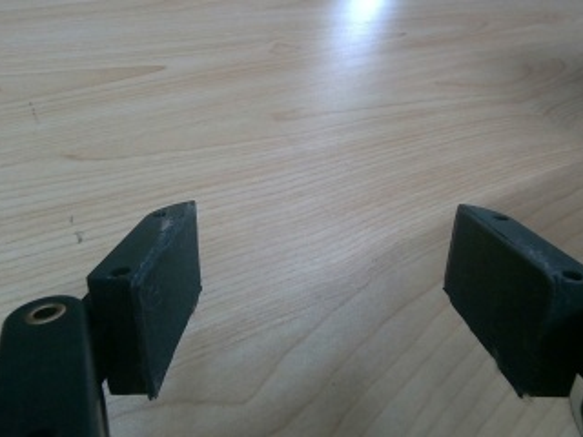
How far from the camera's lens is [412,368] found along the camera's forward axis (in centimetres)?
12.5

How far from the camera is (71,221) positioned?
0.13m

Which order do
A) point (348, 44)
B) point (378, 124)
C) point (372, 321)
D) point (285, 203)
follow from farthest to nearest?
point (348, 44) → point (378, 124) → point (285, 203) → point (372, 321)

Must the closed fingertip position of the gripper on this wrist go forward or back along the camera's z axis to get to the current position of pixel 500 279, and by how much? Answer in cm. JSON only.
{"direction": "back", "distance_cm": 3.2}

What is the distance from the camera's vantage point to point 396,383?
0.397ft

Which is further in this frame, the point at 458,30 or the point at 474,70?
the point at 458,30

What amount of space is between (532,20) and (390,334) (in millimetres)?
358

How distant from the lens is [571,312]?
2.69 inches

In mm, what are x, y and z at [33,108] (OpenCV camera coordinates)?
(-108, -46, 164)

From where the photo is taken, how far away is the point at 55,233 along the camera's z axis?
0.427 feet

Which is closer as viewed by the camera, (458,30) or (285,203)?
(285,203)

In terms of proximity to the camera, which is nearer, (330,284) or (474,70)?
(330,284)

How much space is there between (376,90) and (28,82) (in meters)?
0.17

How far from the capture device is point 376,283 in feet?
0.47

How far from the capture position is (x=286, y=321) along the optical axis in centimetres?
12.7

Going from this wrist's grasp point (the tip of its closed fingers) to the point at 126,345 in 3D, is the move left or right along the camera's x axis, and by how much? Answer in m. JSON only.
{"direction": "left", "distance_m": 0.037}

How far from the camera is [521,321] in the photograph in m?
0.07

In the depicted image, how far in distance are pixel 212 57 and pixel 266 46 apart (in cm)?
3.6

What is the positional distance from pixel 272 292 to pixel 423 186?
3.57 inches

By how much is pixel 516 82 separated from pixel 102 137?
0.26m

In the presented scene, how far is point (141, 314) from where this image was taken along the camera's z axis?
2.59 inches

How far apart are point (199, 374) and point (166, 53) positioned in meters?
0.17

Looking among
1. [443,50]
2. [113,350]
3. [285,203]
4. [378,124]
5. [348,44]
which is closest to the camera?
[113,350]

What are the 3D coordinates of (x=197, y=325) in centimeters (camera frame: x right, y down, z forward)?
(-2.9, 3.3, 12.1)

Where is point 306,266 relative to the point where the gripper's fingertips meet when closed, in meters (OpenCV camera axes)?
(-0.003, 0.010, 0.028)

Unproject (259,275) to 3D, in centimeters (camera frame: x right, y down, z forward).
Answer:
(-1.1, 2.0, 13.5)

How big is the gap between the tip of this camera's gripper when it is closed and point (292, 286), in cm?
2.8
